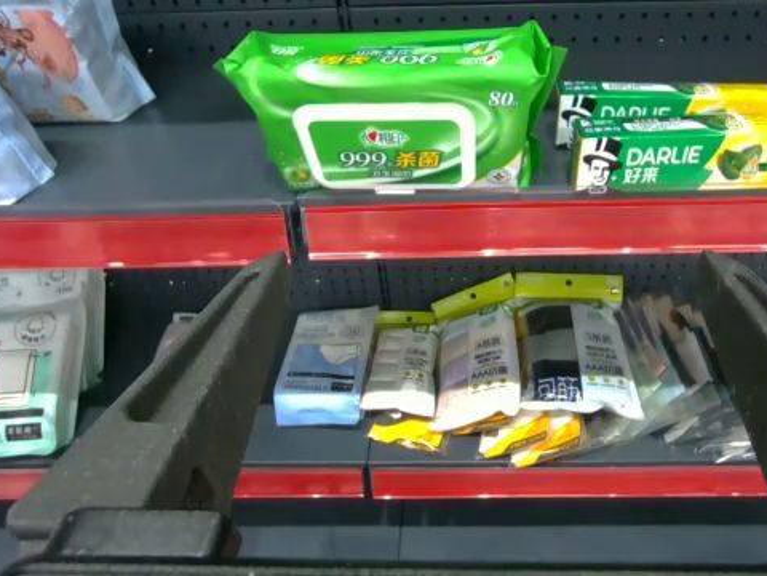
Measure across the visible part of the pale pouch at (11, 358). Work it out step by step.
Physical size ~ 23.9 cm
Edge pixels: (11, 288), (11, 455)
Size in the image = 455 - 288 = 167 px
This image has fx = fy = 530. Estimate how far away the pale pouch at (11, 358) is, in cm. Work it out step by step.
Distance = focal length * physical size / size in the image = 530 * 23.9 / 167 = 75.9 cm
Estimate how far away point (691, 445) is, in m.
0.718
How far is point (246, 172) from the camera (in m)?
0.421
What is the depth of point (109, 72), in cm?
48.5
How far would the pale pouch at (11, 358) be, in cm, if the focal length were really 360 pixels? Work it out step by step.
Distance = focal length * physical size / size in the image = 360 * 23.9 / 167 = 51.5 cm
